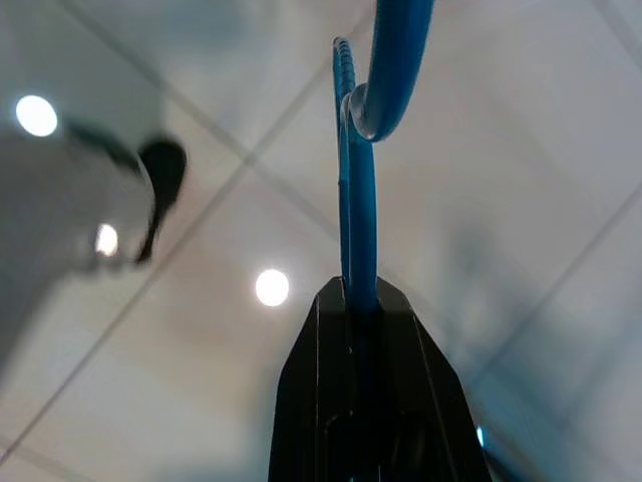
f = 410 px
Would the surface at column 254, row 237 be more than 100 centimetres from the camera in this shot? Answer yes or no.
No.
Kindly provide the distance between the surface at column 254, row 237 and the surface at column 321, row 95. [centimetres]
24 centimetres.
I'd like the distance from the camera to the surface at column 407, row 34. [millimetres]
56 millimetres.
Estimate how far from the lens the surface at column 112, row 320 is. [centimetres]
62 centimetres.
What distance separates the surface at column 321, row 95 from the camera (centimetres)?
62 centimetres.
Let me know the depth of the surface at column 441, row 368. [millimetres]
73 millimetres.
